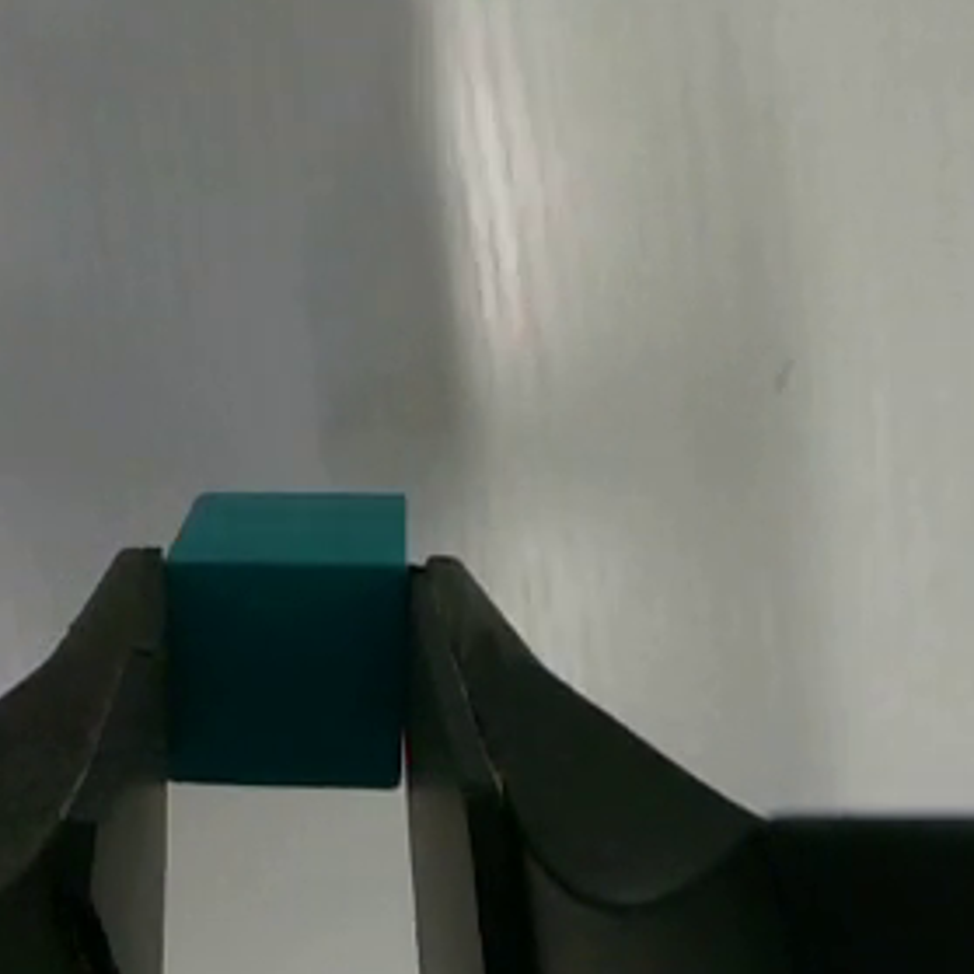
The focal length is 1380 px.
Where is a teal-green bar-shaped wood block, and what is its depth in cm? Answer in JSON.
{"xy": [288, 584], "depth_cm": 13.6}
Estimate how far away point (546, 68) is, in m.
0.182
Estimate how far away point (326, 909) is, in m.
0.208
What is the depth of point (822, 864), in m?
0.038
